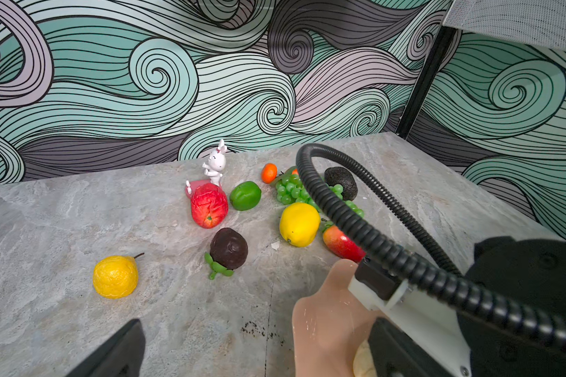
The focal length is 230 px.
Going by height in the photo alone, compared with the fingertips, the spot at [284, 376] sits lower.
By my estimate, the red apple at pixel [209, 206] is 402 mm from the camera.
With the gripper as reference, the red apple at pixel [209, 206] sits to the left.
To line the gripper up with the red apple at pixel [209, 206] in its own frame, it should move 76 mm left and 110 mm down.
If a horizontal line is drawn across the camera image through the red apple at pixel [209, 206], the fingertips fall below it.
